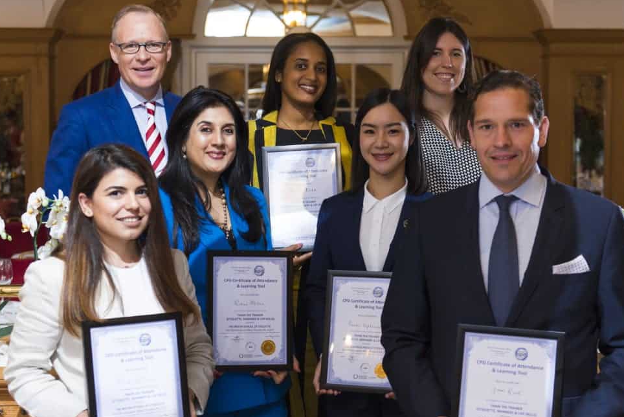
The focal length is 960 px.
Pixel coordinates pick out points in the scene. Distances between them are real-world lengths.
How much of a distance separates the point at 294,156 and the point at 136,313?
3.70ft

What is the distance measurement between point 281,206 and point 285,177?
0.34 ft

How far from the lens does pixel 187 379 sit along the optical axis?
2.39m

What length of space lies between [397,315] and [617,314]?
50 centimetres

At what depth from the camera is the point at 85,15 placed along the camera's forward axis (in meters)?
8.73

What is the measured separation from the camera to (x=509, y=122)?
2.15 meters

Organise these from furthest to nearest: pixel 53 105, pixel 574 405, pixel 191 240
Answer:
pixel 53 105 > pixel 191 240 > pixel 574 405

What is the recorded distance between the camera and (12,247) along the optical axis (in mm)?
6964

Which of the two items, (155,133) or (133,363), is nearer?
(133,363)

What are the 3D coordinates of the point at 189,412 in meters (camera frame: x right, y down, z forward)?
(-0.30, 0.50, 2.37)

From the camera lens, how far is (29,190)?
28.0ft

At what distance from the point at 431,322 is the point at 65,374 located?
0.91 meters

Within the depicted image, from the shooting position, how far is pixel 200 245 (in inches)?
114

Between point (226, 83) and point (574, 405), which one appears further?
point (226, 83)

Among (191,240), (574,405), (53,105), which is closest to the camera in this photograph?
(574,405)

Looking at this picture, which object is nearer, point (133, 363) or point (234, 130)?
point (133, 363)

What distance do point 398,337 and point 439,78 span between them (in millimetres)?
1367

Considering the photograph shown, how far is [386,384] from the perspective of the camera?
2832 mm

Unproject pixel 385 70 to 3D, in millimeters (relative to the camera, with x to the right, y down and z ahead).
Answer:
(706, -1322, 9204)

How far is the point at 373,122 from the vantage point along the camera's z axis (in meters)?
3.05

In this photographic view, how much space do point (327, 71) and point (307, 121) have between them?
20 cm

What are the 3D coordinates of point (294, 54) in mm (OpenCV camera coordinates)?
(-63, -567, 3520)

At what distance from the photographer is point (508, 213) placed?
2.19m
